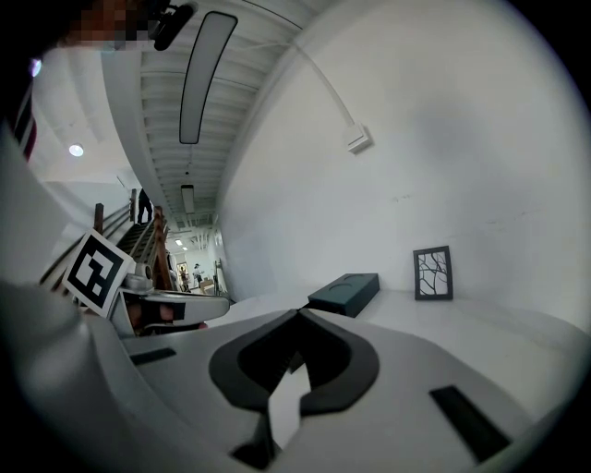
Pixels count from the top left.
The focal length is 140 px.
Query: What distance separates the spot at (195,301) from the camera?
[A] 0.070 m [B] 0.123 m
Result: [B]
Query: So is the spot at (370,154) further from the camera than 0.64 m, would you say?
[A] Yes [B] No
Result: [B]
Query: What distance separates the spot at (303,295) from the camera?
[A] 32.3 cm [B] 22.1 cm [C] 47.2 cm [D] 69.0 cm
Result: [D]
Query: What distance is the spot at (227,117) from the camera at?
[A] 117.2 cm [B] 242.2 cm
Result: [A]
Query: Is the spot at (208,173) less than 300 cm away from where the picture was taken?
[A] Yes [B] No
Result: [A]
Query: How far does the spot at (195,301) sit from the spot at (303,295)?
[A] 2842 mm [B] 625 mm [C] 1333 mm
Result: [B]
